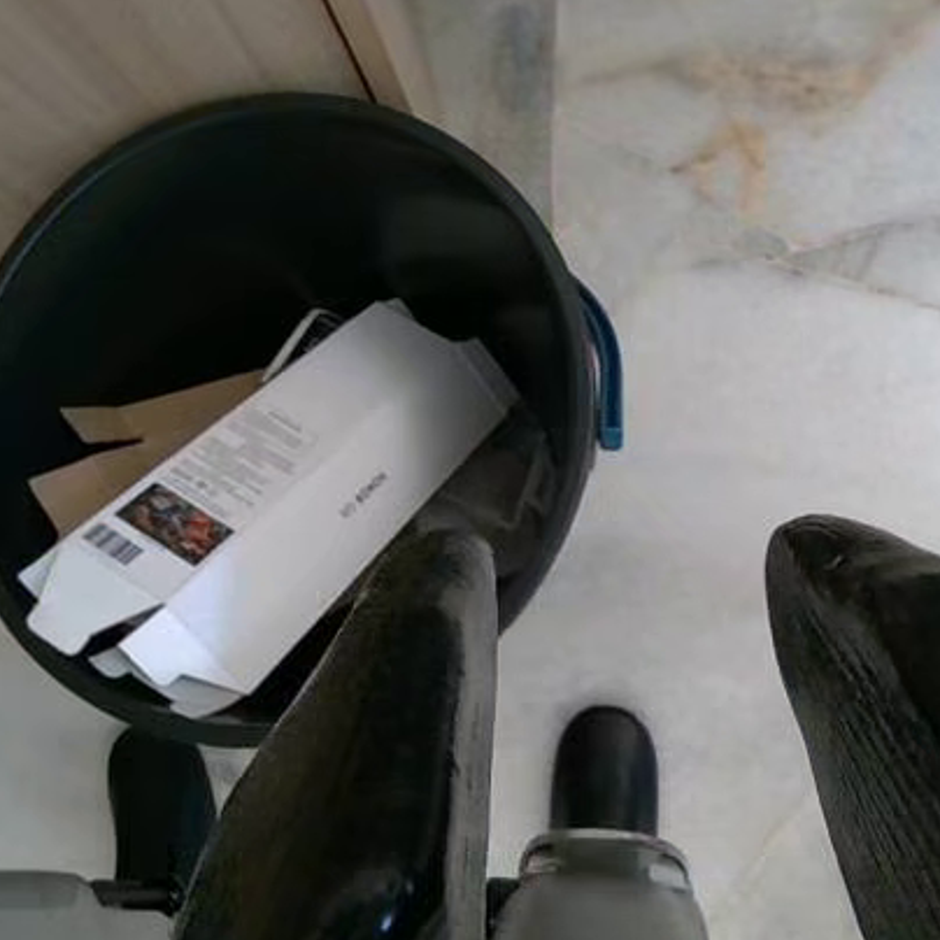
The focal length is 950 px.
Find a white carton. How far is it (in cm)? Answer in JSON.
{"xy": [243, 538], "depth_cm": 47.0}
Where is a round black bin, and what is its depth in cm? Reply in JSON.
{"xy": [103, 266], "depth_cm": 47.6}
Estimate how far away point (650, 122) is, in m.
0.705
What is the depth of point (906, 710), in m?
0.065
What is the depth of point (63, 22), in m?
0.369
